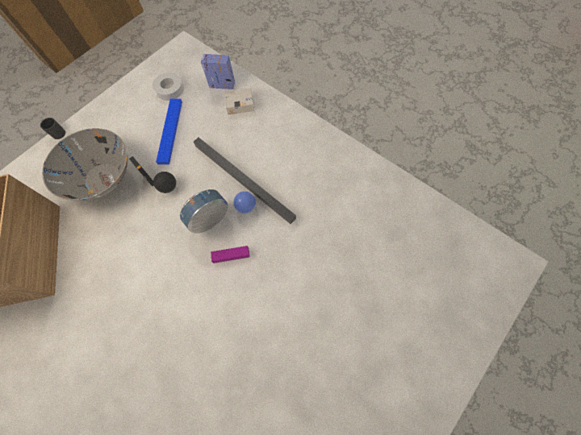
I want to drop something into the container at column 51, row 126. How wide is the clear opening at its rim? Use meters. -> 0.03
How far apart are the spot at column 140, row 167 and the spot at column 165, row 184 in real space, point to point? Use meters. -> 0.05
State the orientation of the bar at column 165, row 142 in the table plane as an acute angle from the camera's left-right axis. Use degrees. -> 88
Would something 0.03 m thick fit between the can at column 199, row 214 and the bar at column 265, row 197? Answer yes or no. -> Yes.
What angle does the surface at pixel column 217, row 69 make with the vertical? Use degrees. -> 0
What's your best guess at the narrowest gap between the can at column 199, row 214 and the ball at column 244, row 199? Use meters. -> 0.01
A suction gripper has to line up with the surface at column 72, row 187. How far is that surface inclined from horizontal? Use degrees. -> 50
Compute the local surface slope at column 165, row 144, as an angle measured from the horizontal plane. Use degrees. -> 0
